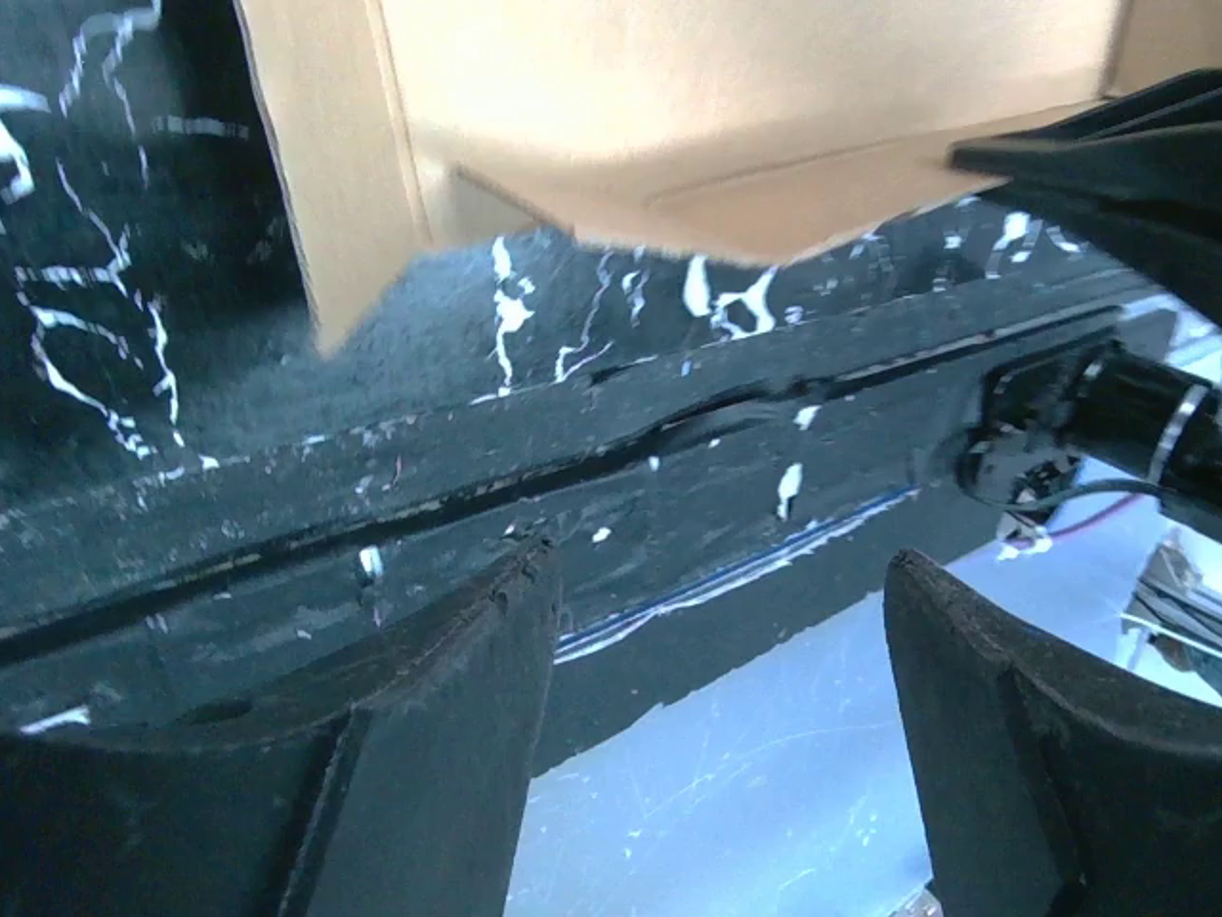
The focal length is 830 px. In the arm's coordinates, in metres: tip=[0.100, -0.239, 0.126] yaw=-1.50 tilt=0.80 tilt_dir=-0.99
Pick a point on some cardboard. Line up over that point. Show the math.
Cardboard: at (726, 128)
Going straight down, the gripper lands at: (449, 382)
Error right in the image ≈ 0.093 m
Error up in the image ≈ 0.057 m
Image right, in the arm's axes = (cos(yaw), sin(yaw)) = (cos(-1.50), sin(-1.50)) = (0.071, -0.997)
Image up, in the arm's axes = (-sin(yaw), cos(yaw)) = (0.997, 0.071)
Move = error right × image right + error up × image up = 0.093 × (0.071, -0.997) + 0.057 × (0.997, 0.071) = (0.063, -0.089) m
Target = tip + move = (0.100, -0.239) + (0.063, -0.089) = (0.163, -0.328) m
Length of the move = √(0.063² + (-0.089)²) = 0.109 m
Lined up before moving (within 0.02 m)? 0.109 ≥ 0.02, so no
